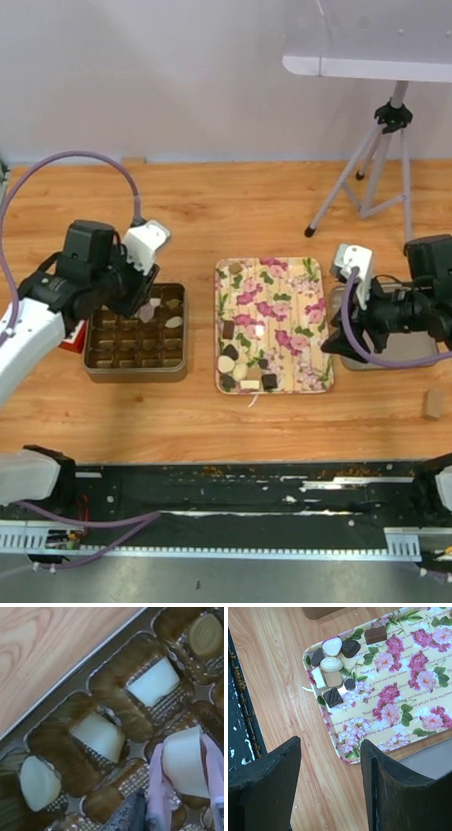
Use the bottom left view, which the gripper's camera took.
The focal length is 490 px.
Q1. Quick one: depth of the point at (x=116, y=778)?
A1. ~10.6 in

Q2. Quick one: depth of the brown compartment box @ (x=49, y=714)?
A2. ~9.9 in

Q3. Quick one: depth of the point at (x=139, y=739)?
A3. ~10.4 in

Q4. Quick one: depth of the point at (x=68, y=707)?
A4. ~10.0 in

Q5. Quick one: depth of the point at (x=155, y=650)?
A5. ~9.9 in

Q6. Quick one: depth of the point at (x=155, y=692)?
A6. ~10.2 in

